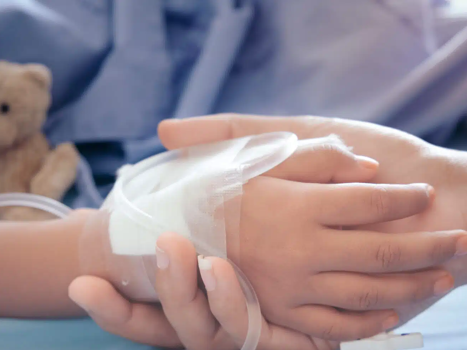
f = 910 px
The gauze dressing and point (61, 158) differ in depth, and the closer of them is the gauze dressing.
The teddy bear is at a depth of 43.5 cm.
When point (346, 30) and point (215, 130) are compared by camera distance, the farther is point (346, 30).
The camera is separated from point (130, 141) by 47.6 cm.
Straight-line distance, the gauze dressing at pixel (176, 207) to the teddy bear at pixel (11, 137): 14.3 cm.
